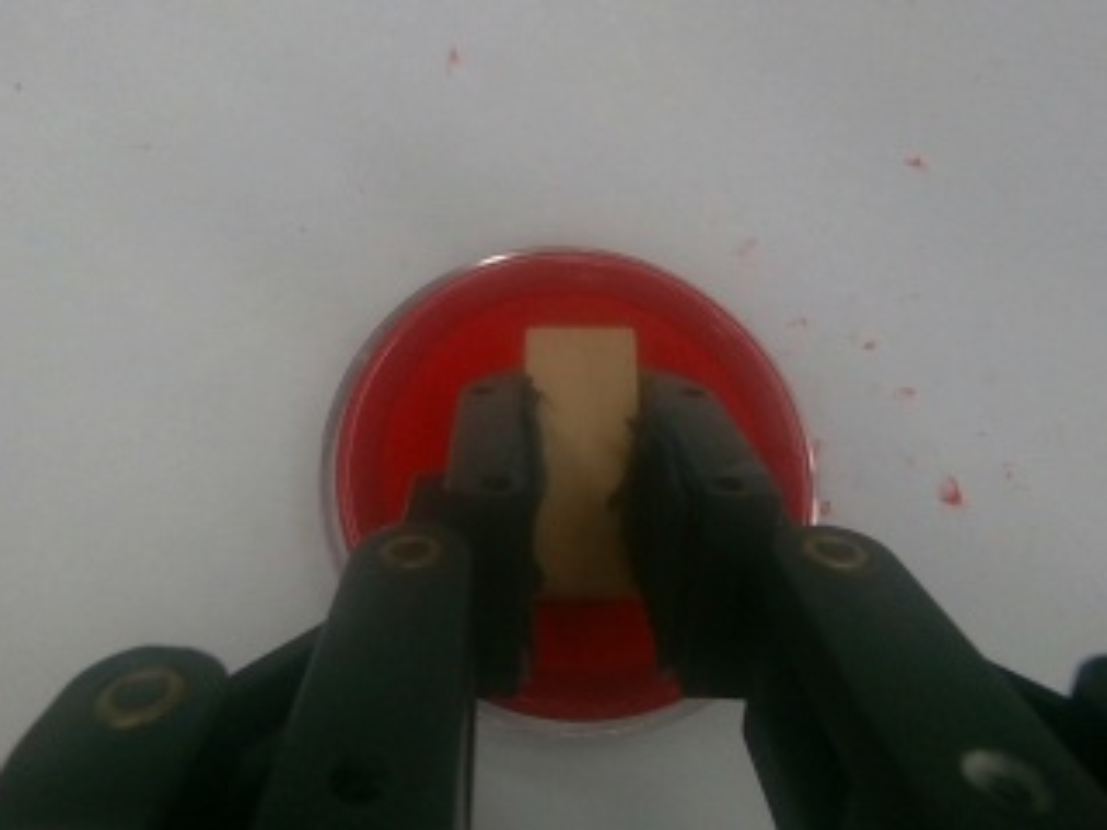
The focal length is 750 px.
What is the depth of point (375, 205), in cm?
14.6
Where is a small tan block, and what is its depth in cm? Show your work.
Position in the image: (582, 454)
Endpoints: (581, 330), (581, 596)
Size in pixels = 596 - 330 = 266 px
Real size ≈ 3.7 cm
Distance = focal length · real size / size in pixels = 750 · 3.7 / 266 = 10.4 cm
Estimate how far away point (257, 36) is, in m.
0.15
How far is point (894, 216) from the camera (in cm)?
15.8
